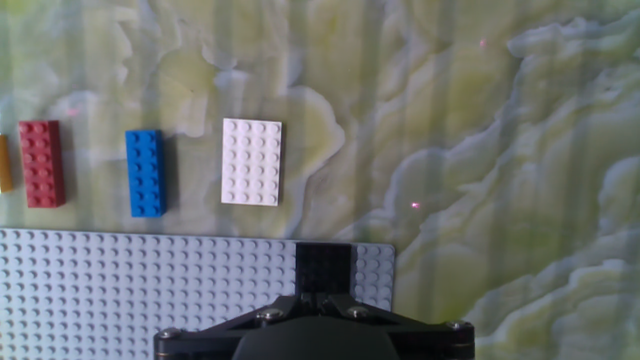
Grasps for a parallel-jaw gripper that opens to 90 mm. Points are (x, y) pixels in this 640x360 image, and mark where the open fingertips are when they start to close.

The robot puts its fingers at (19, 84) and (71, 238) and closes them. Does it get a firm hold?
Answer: Yes

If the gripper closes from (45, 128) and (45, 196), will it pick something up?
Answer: No

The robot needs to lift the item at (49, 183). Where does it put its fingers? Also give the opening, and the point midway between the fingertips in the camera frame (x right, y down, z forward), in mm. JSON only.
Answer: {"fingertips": [[10, 163], [80, 162]], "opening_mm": 39, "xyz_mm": [-154, -7, 251]}

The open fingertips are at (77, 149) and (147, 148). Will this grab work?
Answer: No

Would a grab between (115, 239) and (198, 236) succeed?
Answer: No

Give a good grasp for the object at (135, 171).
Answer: [[114, 171], [184, 172]]

